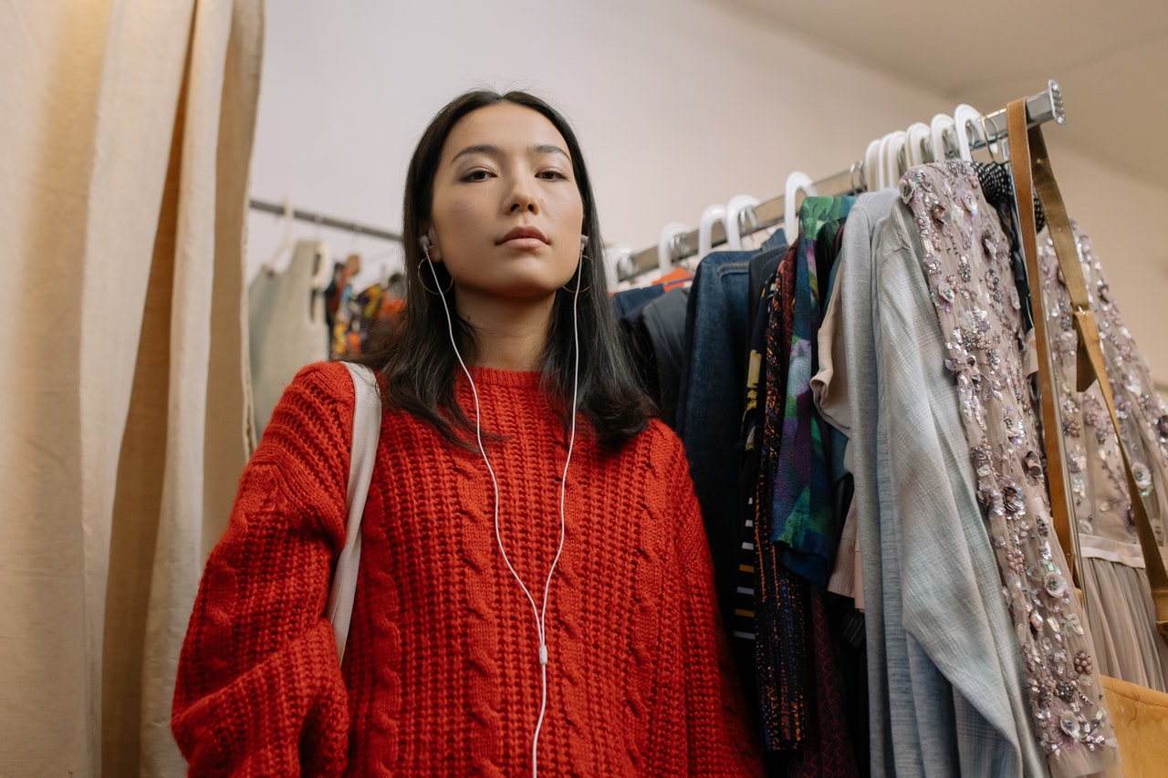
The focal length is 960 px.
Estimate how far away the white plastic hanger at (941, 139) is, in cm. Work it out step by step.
Endpoints: (941, 113), (941, 161)
Real size ≈ 6.6 cm
Size in pixels = 161 - 113 = 48 px
Distance from the camera = focal length * real size / size in pixels = 960 * 6.6 / 48 = 132.0 cm
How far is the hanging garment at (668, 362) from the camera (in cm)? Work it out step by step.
Endpoints: (676, 287), (669, 424)
Real size ≈ 21.1 cm
Size in pixels = sqrt((676 - 669)^2 + (424 - 287)^2) = 137 px
Distance from the camera = focal length * real size / size in pixels = 960 * 21.1 / 137 = 147.9 cm
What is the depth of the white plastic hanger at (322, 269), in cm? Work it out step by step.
Endpoints: (325, 242), (321, 291)
Real size ≈ 10.3 cm
Size in pixels = sqrt((325 - 321)^2 + (291 - 242)^2) = 49 px
Distance from the camera = focal length * real size / size in pixels = 960 * 10.3 / 49 = 201.8 cm
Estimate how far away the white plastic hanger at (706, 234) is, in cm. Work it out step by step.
Endpoints: (709, 205), (709, 252)
Real size ≈ 8.2 cm
Size in pixels = 252 - 205 = 47 px
Distance from the camera = focal length * real size / size in pixels = 960 * 8.2 / 47 = 167.5 cm
